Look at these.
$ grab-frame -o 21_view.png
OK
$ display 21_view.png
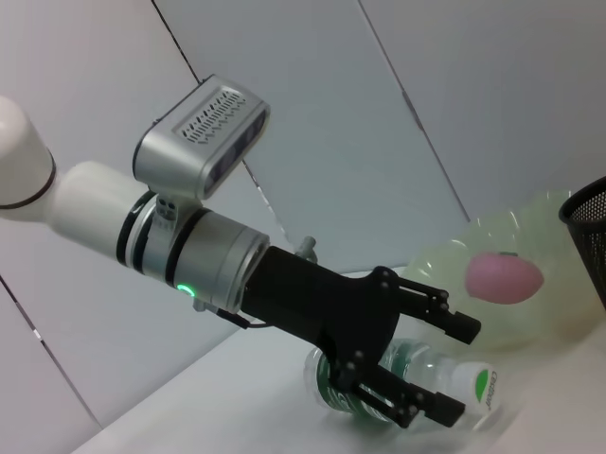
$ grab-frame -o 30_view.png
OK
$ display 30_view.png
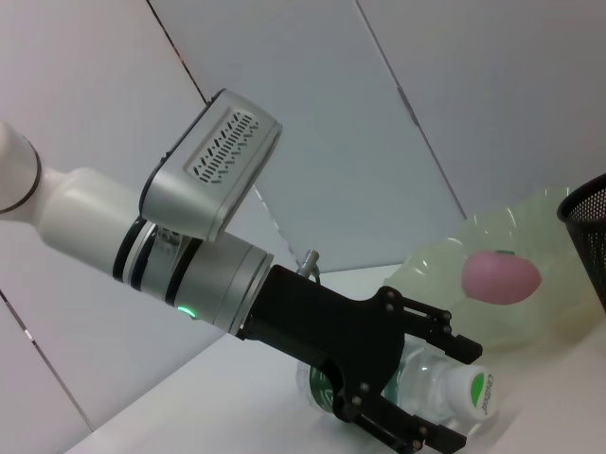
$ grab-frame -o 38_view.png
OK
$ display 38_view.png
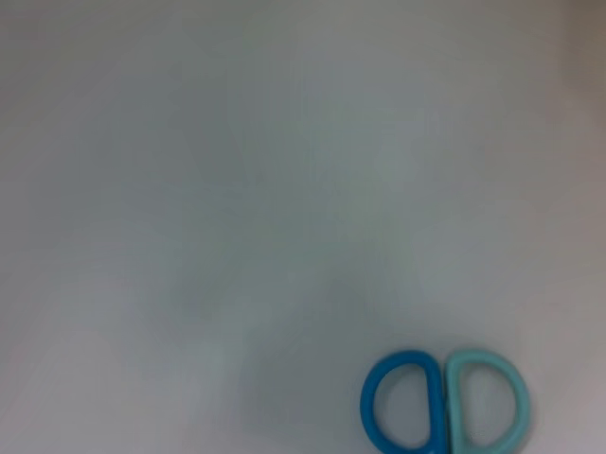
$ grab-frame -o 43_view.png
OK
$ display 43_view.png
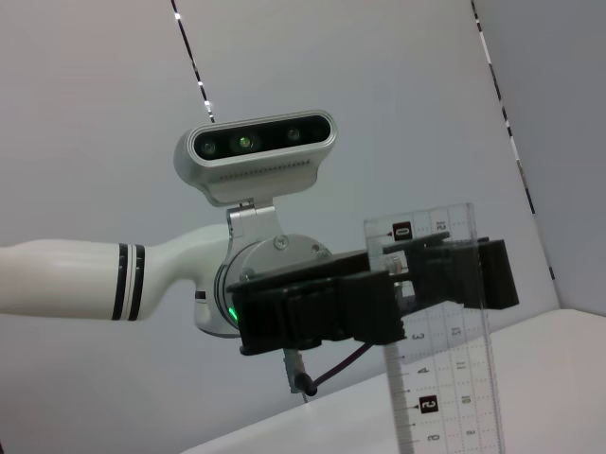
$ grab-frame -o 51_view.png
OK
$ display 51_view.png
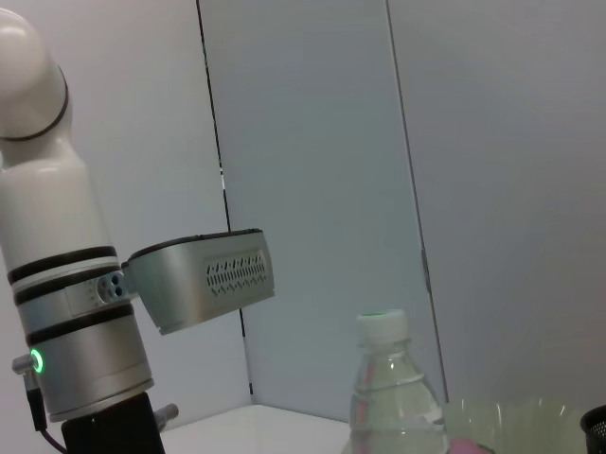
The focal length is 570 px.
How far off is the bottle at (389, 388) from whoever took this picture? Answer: 346 mm
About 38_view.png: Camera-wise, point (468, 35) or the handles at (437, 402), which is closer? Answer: the handles at (437, 402)
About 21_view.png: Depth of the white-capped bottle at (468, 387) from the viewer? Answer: 361 mm
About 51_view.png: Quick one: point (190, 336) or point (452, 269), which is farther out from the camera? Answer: point (190, 336)
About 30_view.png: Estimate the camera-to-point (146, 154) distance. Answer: 894 mm
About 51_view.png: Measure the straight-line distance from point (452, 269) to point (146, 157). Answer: 511 mm
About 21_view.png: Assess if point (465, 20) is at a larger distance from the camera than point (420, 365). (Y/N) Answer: Y
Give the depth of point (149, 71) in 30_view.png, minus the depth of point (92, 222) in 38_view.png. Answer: 708 mm
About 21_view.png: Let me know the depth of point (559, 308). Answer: 459 mm
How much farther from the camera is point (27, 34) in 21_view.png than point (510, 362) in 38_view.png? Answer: 645 mm
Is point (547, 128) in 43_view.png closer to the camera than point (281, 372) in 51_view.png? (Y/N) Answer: Y
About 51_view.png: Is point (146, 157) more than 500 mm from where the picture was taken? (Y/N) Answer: Y
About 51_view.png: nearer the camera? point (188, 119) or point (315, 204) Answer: point (315, 204)
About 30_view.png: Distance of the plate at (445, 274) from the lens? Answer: 571 mm
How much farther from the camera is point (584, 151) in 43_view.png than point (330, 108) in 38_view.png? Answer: 499 mm
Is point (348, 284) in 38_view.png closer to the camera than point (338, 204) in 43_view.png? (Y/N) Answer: Y
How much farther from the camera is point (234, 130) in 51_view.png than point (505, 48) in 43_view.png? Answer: 127 mm
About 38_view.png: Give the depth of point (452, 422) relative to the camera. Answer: 178 mm
